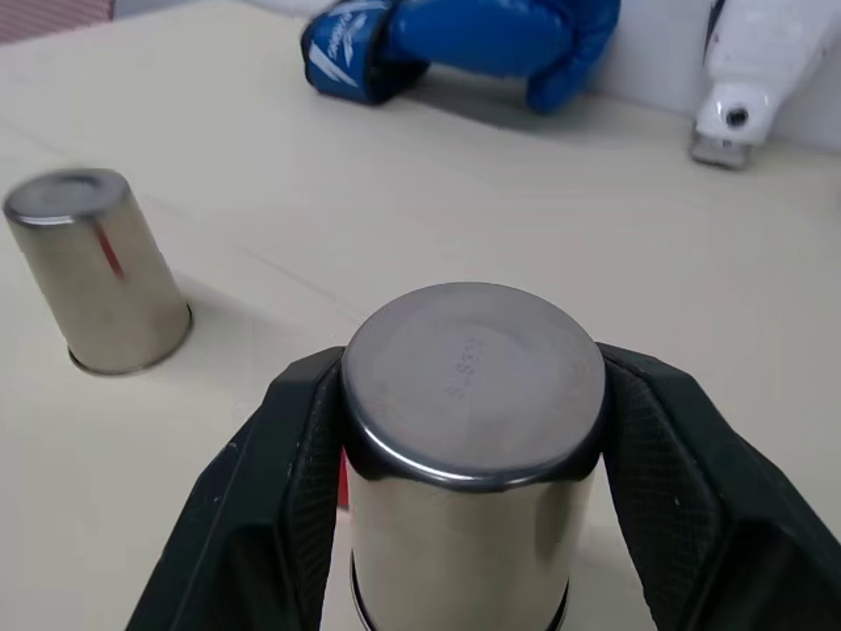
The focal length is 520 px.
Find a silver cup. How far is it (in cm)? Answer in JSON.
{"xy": [76, 224], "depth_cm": 20.7}
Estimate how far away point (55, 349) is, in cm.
26.5
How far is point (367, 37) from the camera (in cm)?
46.6
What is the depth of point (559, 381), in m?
0.09
